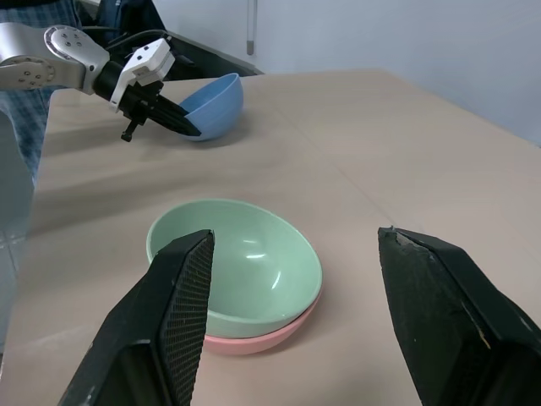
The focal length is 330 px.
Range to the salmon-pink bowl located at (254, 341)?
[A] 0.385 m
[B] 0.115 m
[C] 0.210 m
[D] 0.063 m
C
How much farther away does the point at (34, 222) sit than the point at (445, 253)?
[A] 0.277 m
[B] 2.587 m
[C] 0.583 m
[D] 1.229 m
A
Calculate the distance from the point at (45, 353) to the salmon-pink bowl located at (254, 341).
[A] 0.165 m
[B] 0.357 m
A
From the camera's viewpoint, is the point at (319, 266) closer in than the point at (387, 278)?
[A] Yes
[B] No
B
